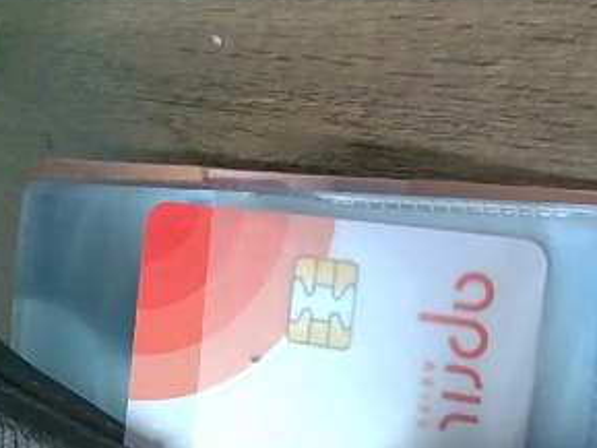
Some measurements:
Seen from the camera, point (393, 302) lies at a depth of 0.10 meters.
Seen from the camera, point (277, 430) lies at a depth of 0.10 meters.
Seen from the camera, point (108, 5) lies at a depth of 0.18 meters.
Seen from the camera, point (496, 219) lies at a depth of 0.09 meters.
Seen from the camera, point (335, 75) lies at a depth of 0.13 meters.
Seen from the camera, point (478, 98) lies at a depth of 0.11 meters.
